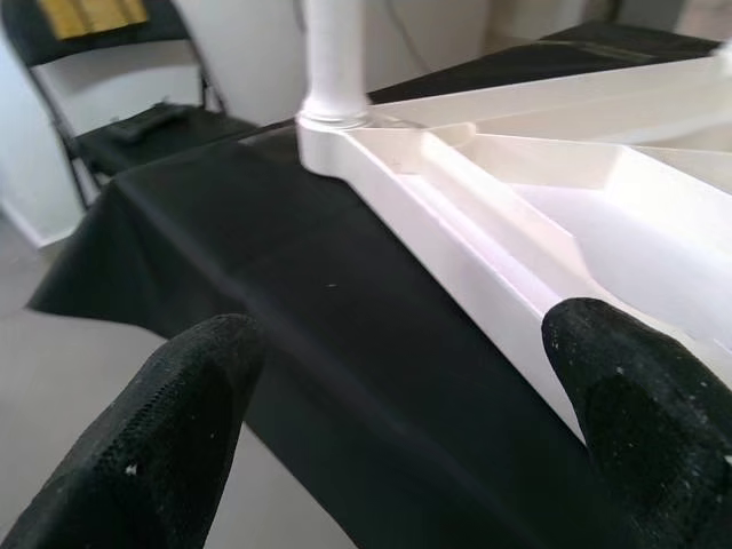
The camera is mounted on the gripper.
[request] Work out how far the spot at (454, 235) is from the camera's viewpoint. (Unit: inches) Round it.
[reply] 8 in
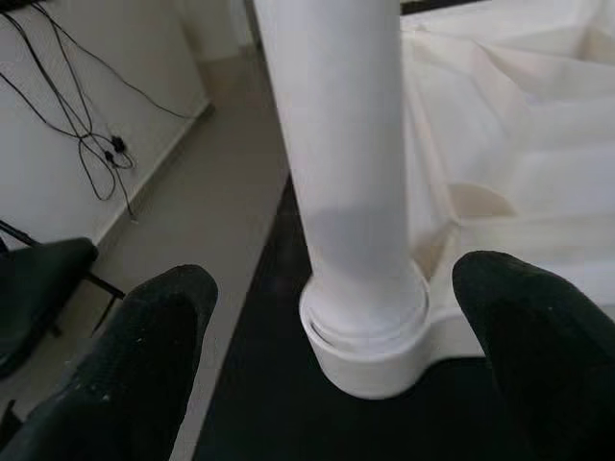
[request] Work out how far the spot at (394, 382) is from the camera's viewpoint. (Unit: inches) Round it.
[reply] 8 in
